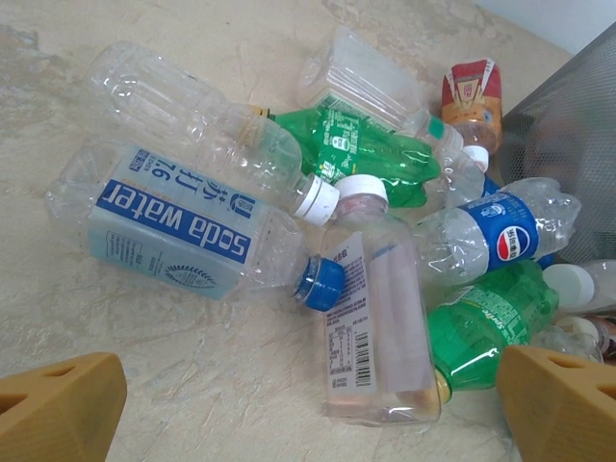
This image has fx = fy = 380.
Q1. For a narrow frame that holds only half the photo, right or left, which half should go in so the white cap at (x=570, y=279) is excluded? Answer in JSON.
A1. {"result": "left"}

Q2. For the longest reach from an image edge to the white cap at (x=570, y=279), should the arm enter from the left or right edge? Answer in JSON.
A2. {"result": "left"}

